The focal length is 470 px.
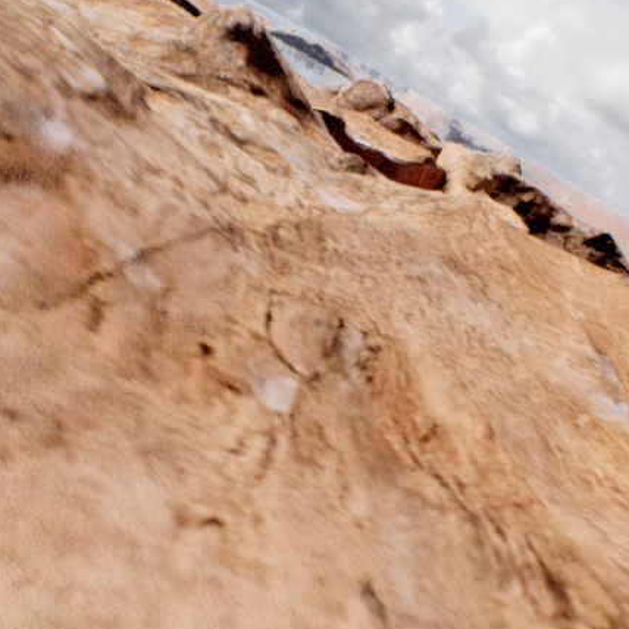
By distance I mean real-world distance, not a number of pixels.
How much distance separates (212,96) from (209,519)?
1154 cm

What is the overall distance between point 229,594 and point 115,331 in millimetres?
2404

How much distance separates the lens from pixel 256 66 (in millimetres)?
20022

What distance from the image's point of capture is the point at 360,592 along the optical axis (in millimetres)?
3205

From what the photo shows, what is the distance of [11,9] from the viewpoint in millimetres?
5773

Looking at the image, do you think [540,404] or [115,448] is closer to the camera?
[115,448]

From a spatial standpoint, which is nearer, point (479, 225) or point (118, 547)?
point (118, 547)

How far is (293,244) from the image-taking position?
766 centimetres

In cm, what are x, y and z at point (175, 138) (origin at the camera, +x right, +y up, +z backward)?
(-217, 269, -754)

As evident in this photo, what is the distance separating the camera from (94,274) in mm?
4160

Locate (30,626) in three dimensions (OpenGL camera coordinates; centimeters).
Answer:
(-104, -114, -159)

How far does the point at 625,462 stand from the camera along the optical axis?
716 cm

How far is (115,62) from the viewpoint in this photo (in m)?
7.57

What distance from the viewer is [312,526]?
11.7 feet

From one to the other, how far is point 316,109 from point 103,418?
1229 inches

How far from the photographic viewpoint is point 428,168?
4023 cm

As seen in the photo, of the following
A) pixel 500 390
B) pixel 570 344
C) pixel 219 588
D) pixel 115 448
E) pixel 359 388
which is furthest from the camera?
pixel 570 344

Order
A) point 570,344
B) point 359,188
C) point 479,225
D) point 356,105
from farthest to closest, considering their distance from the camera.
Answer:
point 356,105, point 359,188, point 479,225, point 570,344

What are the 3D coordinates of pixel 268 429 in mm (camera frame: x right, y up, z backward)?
(-451, -1128, -4457)

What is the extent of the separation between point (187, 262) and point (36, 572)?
3.99 metres

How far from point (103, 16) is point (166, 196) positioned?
16.5 metres

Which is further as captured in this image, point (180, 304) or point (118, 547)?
point (180, 304)

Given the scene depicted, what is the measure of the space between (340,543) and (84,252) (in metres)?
3.34
